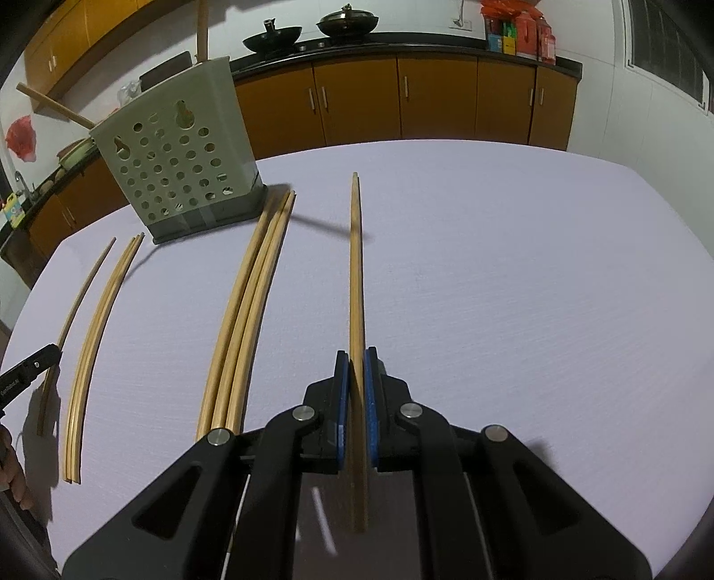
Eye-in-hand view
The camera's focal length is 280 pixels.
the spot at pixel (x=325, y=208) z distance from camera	22.8 centimeters
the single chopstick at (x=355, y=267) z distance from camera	17.5 centimeters
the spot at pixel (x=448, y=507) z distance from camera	4.2 centimeters
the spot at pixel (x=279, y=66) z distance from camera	90.0 centimeters
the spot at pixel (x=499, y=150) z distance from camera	29.4 centimeters
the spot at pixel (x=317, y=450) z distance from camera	6.4 centimeters
